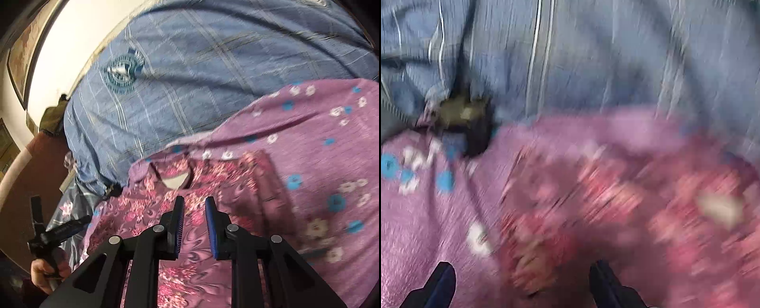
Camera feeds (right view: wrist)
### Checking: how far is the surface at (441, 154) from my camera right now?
Roughly 26.9 cm

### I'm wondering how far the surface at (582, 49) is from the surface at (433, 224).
Roughly 24.8 cm

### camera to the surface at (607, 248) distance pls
Roughly 21.7 cm

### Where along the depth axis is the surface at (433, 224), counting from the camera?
Roughly 20.5 cm

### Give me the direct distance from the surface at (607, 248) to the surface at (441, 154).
Roughly 21.5 cm

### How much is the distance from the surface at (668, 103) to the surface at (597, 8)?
Roughly 13.8 cm

